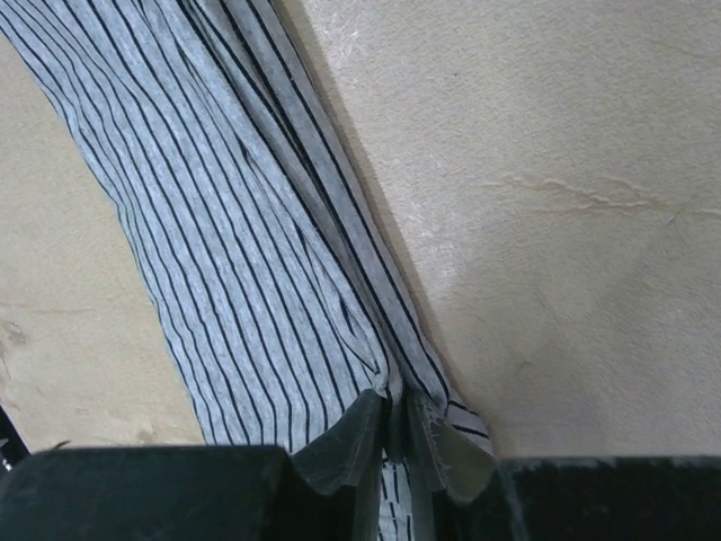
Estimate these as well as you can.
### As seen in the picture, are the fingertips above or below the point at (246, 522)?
Above

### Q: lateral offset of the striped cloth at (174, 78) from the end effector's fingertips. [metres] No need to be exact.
Left by 0.06 meters

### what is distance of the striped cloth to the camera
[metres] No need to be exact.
0.14 meters

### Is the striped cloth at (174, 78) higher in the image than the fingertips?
Yes

